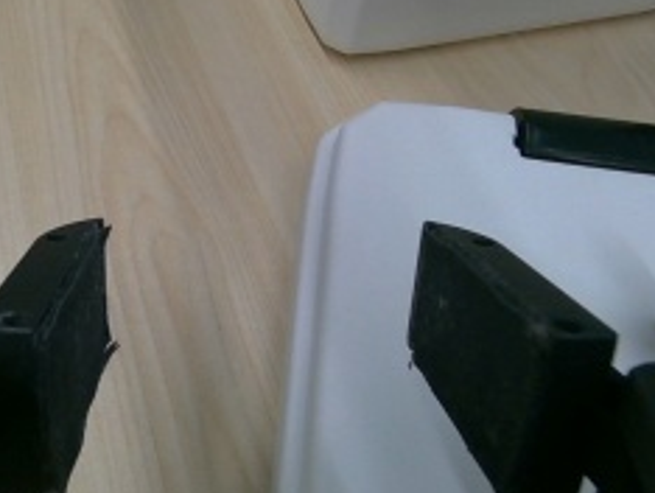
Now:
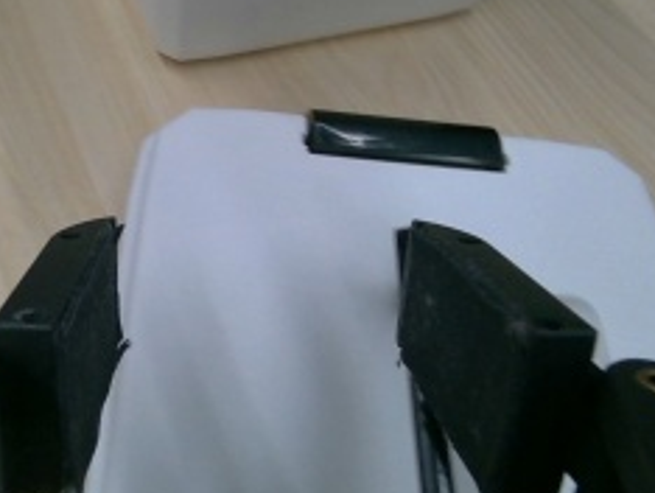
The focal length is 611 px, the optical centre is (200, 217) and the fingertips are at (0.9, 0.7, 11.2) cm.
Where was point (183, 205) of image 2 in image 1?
[376, 210]
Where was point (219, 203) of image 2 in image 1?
[418, 209]
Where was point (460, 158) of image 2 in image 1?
out of view
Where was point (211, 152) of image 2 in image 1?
[405, 151]
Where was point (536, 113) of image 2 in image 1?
out of view
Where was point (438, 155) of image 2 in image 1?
out of view
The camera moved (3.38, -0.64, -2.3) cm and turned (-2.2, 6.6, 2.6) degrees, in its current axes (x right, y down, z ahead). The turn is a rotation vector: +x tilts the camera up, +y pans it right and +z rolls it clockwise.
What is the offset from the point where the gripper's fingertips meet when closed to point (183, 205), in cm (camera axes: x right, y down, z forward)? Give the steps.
Match in image 1: (376, 210)
Lens distortion: small
Corrected for the turn = (376, 210) rotated by (2.2, -6.6, -2.6) degrees = (301, 181)
Shift in x = 301 − 183 = 118 px
Pixels from centre = 301 − 200 = 101 px
Depth = (focal length × move right − pixels from centre × move ahead) ÷ shift = (611 × 3.38 − 101 × (-2.3)) ÷ 118 = (2065.18 − (-232.3)) ÷ 118 = 2297.48 ÷ 118 = 19.5 cm
Right of the camera = (x − centre x) × depth ÷ focal length = (183 − 200) × 19.5 ÷ 611 = -0.5 cm
Down from the camera = (y − centre y) × depth ÷ focal length = (205 − 217) × 19.5 ÷ 611 = -0.4 cm
From the fingertips = (right, down, depth) − fingertips = (-0.5, -0.4, 19.5) − (0.9, 0.7, 11.2) = (-1.4, -1.1, 8.3) cm
Between the fingers? no
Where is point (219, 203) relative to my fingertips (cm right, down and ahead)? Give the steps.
Match in image 1: (418, 209)
Lens distortion: small
Corrected for the turn = (418, 209) rotated by (2.2, -6.6, -2.6) degrees = (341, 178)
Shift in x = 341 − 219 = 122 px
Pixels from centre = 341 − 200 = 141 px
Depth = (focal length × move right − pixels from centre × move ahead) ÷ shift = (611 × 3.38 − 141 × (-2.3)) ÷ 122 = (2065.18 − (-324.3)) ÷ 122 = 2389.48 ÷ 122 = 19.6 cm
Right of the camera = (x − centre x) × depth ÷ focal length = (219 − 200) × 19.6 ÷ 611 = 0.6 cm
Down from the camera = (y − centre y) × depth ÷ focal length = (203 − 217) × 19.6 ÷ 611 = -0.4 cm
From the fingertips = (right, down, depth) − fingertips = (0.6, -0.4, 19.6) − (0.9, 0.7, 11.2) = (-0.3, -1.1, 8.4) cm
Between the fingers? no
